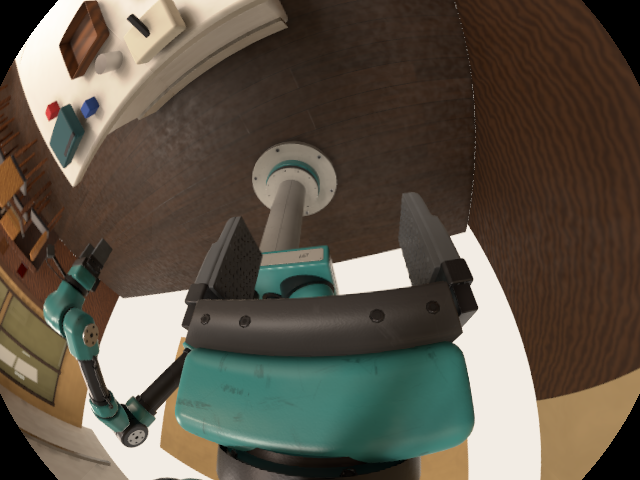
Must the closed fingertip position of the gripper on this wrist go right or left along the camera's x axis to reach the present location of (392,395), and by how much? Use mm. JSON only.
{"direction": "right", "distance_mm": 16}

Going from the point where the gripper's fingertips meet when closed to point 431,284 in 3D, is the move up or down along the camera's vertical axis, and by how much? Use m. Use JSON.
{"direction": "down", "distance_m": 0.022}

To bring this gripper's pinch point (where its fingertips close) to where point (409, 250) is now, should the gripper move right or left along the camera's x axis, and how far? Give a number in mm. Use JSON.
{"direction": "right", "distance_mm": 46}

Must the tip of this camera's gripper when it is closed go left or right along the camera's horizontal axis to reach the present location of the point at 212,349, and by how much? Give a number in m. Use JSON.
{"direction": "left", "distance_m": 0.040}

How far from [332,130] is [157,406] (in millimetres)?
1441

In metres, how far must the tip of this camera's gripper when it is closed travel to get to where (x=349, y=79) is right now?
1.12

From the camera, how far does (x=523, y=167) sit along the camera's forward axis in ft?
2.16

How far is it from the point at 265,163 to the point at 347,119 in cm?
54.5

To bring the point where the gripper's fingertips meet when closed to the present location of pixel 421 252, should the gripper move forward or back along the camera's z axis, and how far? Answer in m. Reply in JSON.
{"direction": "back", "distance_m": 0.042}

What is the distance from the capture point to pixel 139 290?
8.895 ft

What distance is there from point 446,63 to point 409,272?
4.335ft

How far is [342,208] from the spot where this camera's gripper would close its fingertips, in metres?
1.39

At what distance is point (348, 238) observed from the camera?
1.71m

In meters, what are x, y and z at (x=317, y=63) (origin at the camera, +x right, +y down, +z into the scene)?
(-0.013, -0.891, 0.824)

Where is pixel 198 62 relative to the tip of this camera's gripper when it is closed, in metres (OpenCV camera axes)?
(-0.571, -0.823, 0.508)

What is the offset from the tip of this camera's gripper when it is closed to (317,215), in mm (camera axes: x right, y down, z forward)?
(-20, -171, 1419)

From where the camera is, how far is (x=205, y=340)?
0.204ft

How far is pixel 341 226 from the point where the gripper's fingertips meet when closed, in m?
1.50

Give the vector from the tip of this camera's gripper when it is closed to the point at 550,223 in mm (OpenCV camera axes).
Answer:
(1021, -66, 417)

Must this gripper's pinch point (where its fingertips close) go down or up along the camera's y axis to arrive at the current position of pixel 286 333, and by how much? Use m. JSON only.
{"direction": "down", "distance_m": 0.036}
